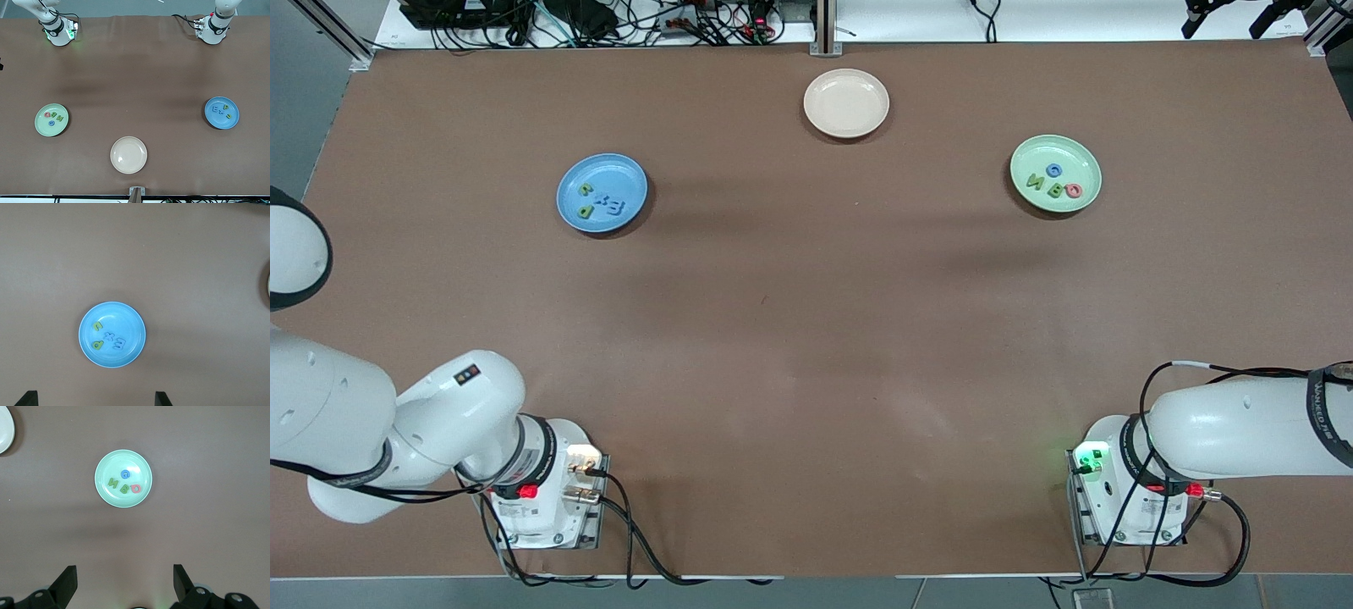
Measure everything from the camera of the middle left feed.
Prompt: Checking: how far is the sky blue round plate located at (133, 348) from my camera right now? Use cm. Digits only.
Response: 61.0

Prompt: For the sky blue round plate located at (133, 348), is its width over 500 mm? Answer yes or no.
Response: no

